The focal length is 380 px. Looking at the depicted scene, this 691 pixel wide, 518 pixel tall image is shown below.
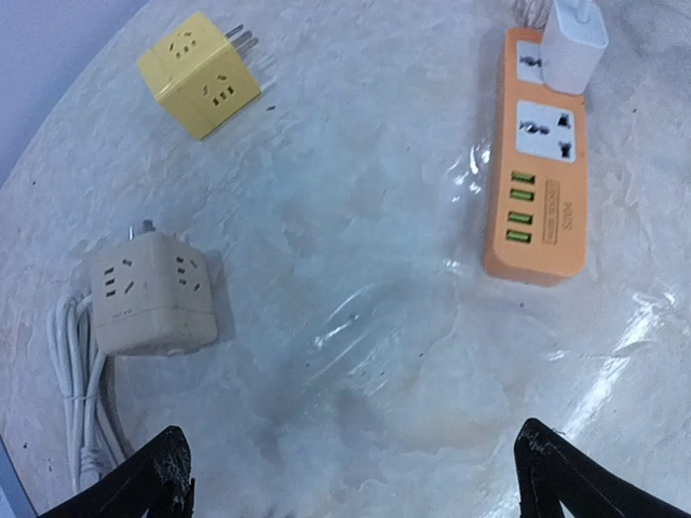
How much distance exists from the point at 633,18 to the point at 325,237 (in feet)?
1.055

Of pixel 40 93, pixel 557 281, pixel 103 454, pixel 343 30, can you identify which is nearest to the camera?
pixel 557 281

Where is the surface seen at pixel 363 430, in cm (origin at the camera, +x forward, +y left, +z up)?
(19.3, -0.9, -9.2)

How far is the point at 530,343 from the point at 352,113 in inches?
6.95

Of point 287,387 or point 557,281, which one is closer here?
point 557,281

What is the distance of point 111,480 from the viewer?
0.062m

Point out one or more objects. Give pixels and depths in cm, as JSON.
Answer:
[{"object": "yellow cube adapter", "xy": [200, 73], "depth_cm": 20.5}, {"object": "orange power strip", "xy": [540, 194], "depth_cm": 17.2}, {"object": "beige cube socket", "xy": [146, 292], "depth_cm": 17.2}]

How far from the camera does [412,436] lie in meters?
0.187

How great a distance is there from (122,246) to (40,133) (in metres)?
0.291

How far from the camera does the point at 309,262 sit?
220 millimetres

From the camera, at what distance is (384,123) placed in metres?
0.230

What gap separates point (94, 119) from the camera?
0.293 m

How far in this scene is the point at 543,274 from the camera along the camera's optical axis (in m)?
0.169

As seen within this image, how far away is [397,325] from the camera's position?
0.664 feet

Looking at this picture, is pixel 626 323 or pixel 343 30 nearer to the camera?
pixel 626 323

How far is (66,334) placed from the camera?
21.0 cm

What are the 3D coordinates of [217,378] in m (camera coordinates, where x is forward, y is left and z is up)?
(0.215, 0.078, -0.072)

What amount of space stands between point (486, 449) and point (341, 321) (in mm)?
108
